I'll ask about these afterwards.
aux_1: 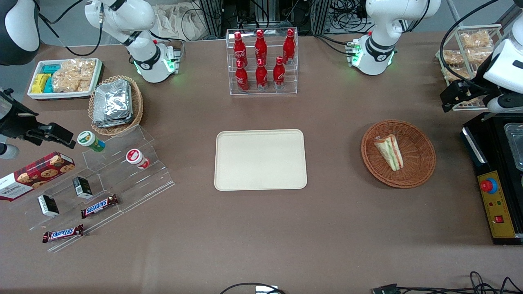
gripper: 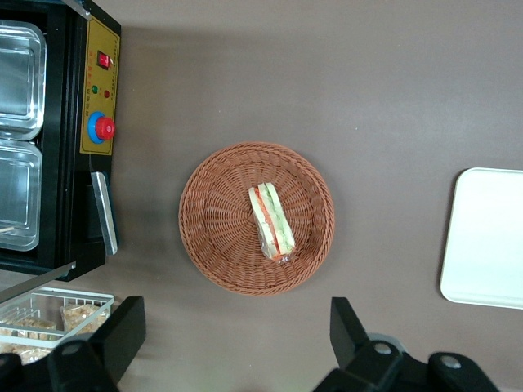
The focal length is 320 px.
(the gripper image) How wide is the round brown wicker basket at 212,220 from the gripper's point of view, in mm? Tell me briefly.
291 millimeters
